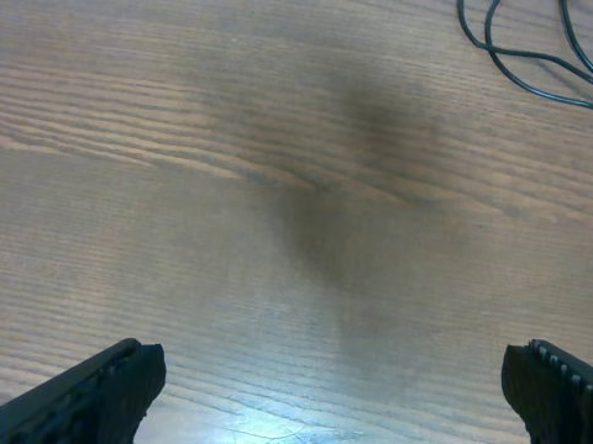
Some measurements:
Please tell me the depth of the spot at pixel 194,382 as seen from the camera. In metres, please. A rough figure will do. 0.31 metres
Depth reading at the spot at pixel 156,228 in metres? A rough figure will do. 0.34 metres
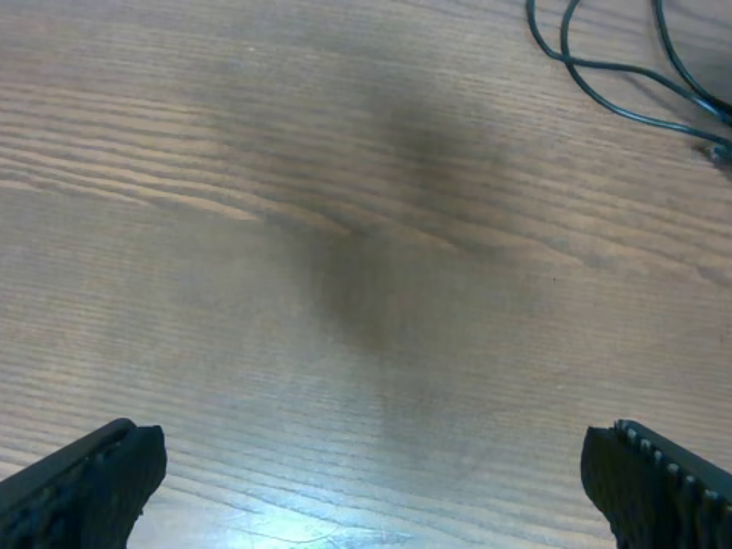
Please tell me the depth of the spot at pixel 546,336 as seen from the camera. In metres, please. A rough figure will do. 0.32 metres
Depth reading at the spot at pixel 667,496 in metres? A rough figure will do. 0.08 metres
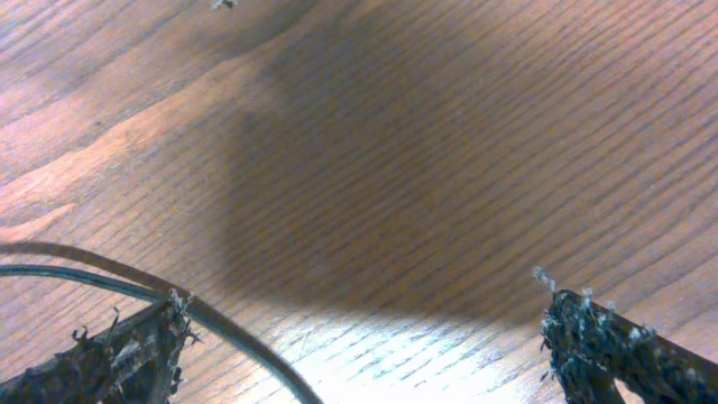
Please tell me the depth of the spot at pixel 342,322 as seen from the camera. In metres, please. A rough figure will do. 0.14 metres
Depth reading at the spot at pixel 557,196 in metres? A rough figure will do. 0.14 metres
